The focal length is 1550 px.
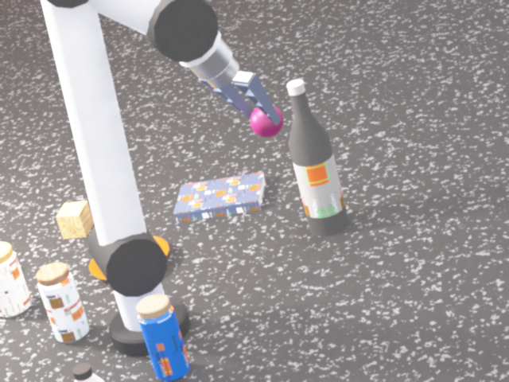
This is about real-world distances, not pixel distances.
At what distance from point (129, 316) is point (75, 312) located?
0.123 meters

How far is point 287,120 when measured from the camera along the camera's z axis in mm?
3373

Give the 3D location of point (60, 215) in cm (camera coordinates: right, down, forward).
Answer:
(-38.8, 4.9, 310.6)

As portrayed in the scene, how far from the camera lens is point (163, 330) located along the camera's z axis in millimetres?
2538

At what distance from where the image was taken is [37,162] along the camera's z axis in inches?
137.11

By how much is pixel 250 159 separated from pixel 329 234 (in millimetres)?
414

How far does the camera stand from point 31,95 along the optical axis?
12.611ft

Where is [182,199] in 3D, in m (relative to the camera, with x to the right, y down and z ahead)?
(-0.145, 0.017, 3.114)

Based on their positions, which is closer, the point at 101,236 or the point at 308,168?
the point at 101,236

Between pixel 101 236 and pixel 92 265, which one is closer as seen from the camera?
pixel 101 236

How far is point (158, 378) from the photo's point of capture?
8.514ft

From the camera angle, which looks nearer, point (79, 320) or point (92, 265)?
point (79, 320)

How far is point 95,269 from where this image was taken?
9.688 ft

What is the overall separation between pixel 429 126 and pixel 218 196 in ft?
1.534

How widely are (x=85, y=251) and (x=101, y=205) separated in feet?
1.654

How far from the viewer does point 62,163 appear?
344.8 centimetres

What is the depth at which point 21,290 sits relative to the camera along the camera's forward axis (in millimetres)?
2887
